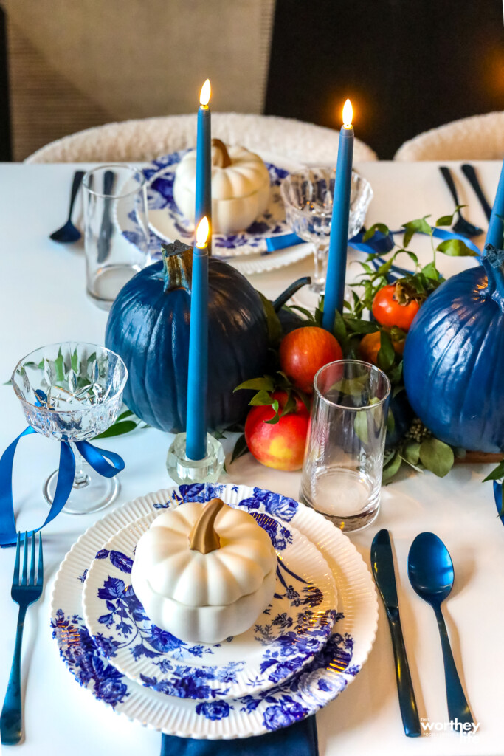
Q1. Please give distance of the blue butter knife at (x=395, y=630) from the blue taper candle at (x=197, y=348). Report lengths in centimeters.
A1. 27.9 centimetres

Q2. Could you estimate how far the blue butter knife at (x=395, y=630) is from the camera (centimeters)?
A2. 93.9 centimetres

Q3. What is the maximum extent of the blue taper candle at (x=197, y=348) (centimeters)?
A3. 19.6 centimetres

